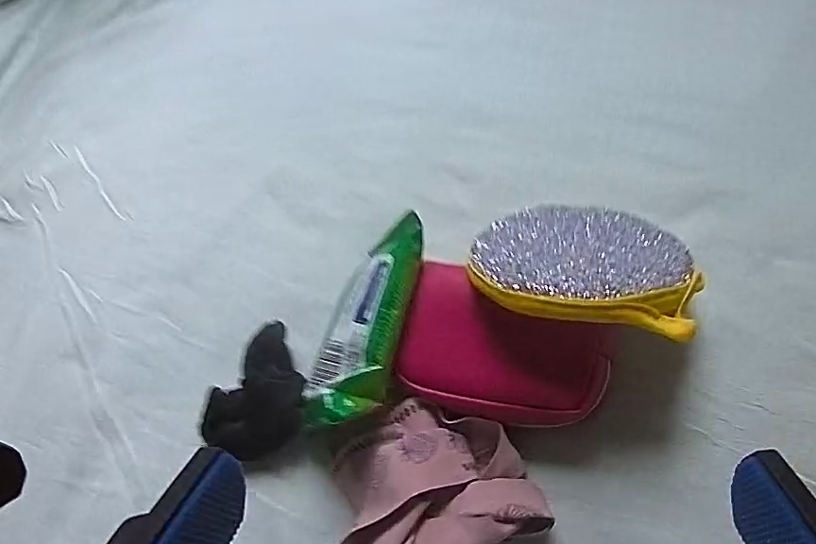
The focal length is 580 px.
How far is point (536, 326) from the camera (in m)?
0.254
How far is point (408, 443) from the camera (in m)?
0.247
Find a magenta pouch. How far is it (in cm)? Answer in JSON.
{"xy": [501, 359], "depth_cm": 25.2}
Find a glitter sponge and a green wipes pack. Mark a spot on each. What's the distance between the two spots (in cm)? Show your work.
Glitter sponge: pixel (582, 260), depth ~ 24.7 cm
Green wipes pack: pixel (365, 321), depth ~ 26.2 cm
Offset across the image ~ 10.0 cm
Depth offset = 26.2 - 24.7 = 1.5 cm
Straight-line distance = sqrt(offset across the image**2 + depth offset**2) = sqrt(10.0**2 + 1.5**2) = 10.1 cm
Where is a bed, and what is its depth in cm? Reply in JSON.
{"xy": [813, 99], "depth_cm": 30.1}
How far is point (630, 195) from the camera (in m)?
0.306
